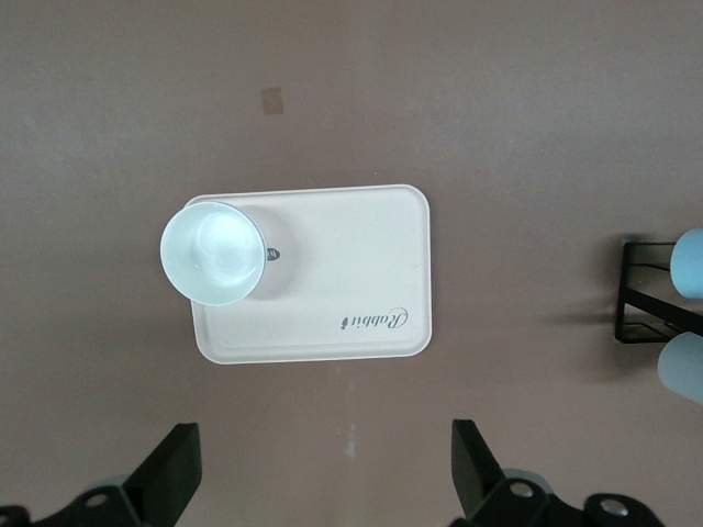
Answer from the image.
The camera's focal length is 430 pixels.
[request] Gripper needs to face the light blue cup near x=213, y=246. What's the shift across and up/down in cm?
[reply] 16.2 to the left, then 5.7 up
[request] How far forward until the jaws are level with the light blue cup near x=213, y=246 in cm? Number only.
[reply] 36.0
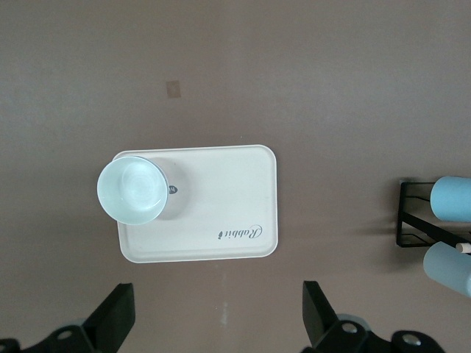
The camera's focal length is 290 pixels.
[request] Gripper needs to face the cup. What's the shift across and up/down in cm?
[reply] 18.0 to the left, then 2.3 up
[request] How far forward until the jaws are level with the cup in cm? Number only.
[reply] 35.8
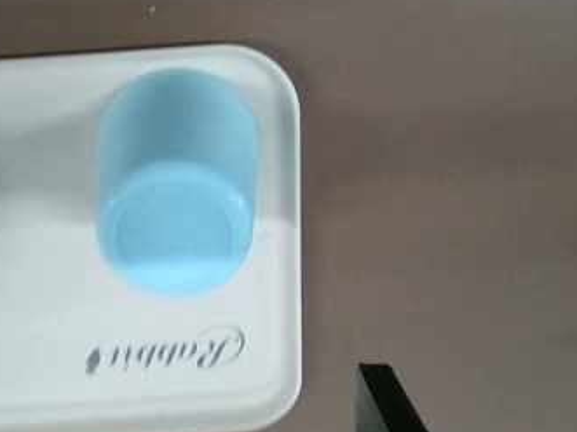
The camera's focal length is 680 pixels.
[request] Gripper needs to face the light blue cup near x=180, y=133. What's the shift across and up/down in cm?
[reply] 0.2 to the right, then 5.2 up
[request] How far forward until the jaws are level with the light blue cup near x=180, y=133 in cm? Number only.
[reply] 8.3
